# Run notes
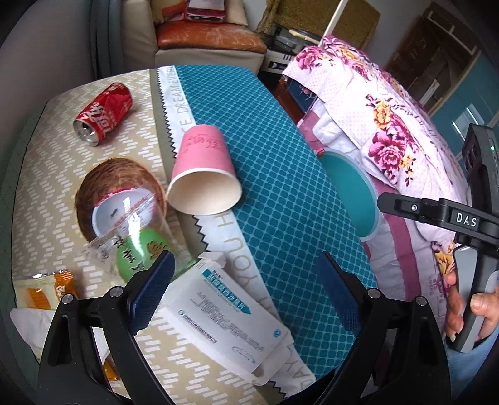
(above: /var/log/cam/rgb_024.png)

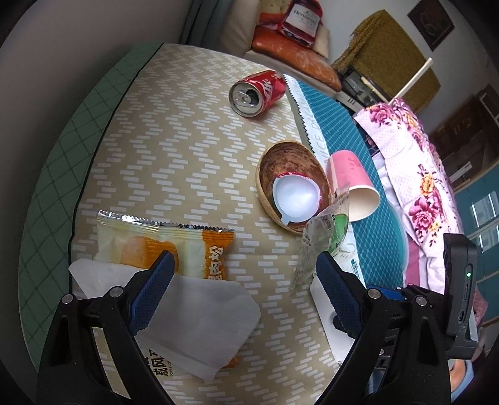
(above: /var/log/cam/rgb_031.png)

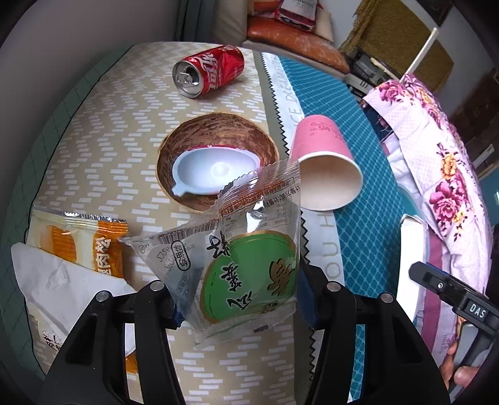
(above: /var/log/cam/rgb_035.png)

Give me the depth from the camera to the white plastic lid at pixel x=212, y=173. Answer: 15 cm
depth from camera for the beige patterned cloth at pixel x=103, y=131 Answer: 17 cm
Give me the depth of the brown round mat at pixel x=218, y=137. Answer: 17 cm
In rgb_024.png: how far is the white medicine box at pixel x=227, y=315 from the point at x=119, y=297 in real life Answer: 11 cm
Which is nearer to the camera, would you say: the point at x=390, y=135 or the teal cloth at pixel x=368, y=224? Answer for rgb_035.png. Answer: the teal cloth at pixel x=368, y=224
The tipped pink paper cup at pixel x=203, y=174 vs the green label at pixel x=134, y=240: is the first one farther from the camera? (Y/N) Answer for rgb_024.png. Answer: Y
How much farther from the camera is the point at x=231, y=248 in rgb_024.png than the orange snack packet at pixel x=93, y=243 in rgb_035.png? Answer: 10 cm
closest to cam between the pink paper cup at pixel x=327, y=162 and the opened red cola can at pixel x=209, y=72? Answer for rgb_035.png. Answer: the pink paper cup
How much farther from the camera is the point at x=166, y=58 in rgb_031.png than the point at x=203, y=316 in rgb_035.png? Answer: 19 cm
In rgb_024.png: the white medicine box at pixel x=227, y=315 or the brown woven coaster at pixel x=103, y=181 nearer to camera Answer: the white medicine box
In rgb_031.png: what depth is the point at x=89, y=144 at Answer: 15 cm
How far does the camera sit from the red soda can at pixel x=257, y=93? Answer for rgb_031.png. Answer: 22 cm
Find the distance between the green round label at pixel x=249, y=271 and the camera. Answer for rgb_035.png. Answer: 7 cm
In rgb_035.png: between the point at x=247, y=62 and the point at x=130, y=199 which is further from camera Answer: the point at x=247, y=62
